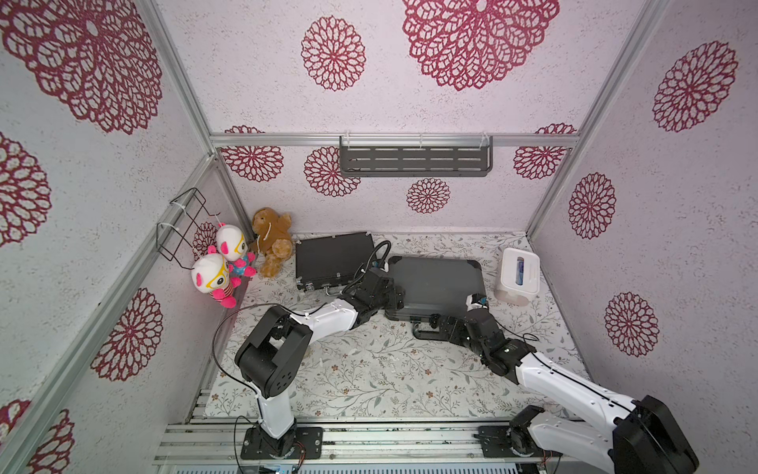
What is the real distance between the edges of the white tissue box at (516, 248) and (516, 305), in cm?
21.2
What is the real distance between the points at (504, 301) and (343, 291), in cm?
58.2
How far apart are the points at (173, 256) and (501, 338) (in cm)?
81.7
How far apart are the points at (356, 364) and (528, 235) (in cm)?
91.0
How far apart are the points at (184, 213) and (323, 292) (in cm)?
48.2
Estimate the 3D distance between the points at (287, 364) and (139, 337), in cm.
47.0
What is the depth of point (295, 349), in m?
0.484
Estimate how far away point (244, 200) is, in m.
1.151
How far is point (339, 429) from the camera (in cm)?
79.1
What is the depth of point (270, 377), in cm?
47.7
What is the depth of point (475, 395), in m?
0.834
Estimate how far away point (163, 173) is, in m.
0.769
